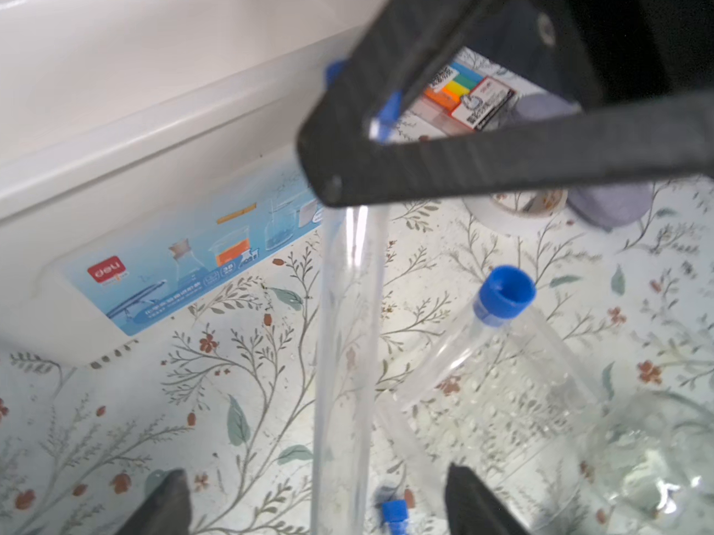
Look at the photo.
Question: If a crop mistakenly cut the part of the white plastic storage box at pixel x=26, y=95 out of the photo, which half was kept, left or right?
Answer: Right.

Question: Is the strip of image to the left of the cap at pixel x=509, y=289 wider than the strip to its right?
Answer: Yes.

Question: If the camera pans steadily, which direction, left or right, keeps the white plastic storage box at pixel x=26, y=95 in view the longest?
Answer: Left.

